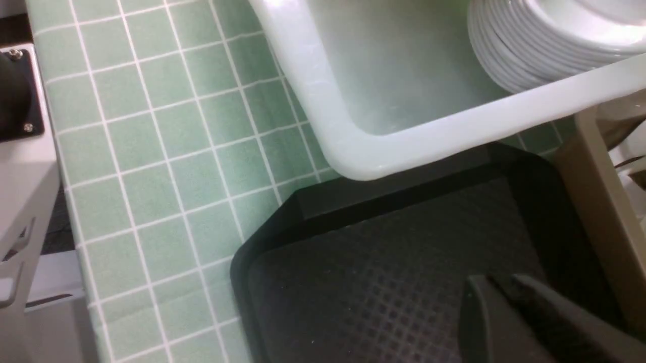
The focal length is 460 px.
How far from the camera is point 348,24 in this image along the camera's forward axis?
1.463 ft

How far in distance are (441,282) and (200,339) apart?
203 mm

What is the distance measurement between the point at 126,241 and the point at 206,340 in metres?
0.10

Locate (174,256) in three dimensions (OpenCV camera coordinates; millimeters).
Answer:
(-128, 54, 372)

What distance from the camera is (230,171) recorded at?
39.5cm

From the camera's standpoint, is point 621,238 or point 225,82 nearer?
point 621,238

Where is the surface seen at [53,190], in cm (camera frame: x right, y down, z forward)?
(-25.9, 0.0, 42.7)

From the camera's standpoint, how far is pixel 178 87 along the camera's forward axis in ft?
1.33

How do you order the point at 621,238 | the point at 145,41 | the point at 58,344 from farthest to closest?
1. the point at 58,344
2. the point at 145,41
3. the point at 621,238

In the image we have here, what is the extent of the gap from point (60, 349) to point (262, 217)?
1.400ft

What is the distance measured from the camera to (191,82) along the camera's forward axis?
0.41m

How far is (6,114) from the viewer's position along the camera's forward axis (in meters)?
0.37

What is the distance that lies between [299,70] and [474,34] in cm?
20.7

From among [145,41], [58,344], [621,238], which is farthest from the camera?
[58,344]

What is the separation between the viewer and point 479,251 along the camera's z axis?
0.41 meters

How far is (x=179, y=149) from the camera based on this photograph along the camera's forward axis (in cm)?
39.4

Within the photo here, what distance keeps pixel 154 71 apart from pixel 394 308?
29.4 centimetres

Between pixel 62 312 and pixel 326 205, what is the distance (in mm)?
470

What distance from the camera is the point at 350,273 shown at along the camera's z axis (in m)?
0.39

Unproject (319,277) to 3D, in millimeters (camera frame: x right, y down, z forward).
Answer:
(-11, 73, 381)

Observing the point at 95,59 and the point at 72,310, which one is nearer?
the point at 95,59

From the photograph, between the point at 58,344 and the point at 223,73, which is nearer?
the point at 223,73

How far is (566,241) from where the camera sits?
41.3 cm
